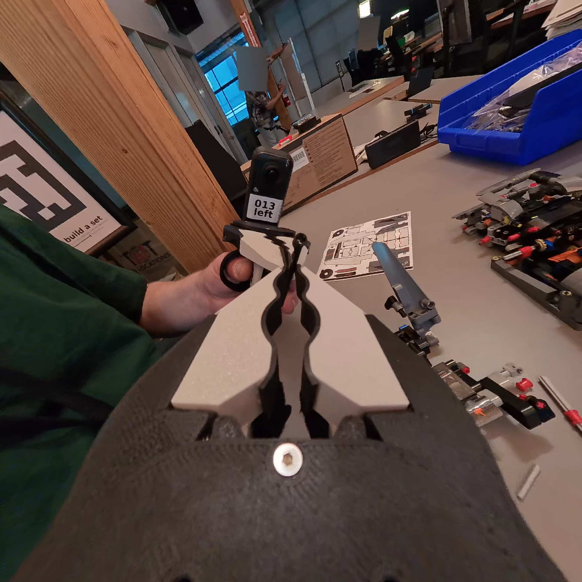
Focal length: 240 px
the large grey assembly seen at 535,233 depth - 243 millimeters.
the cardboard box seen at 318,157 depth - 634 millimeters.
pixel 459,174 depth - 449 millimeters.
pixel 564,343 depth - 198 millimeters.
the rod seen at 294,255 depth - 164 millimeters.
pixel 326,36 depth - 4925 millimeters.
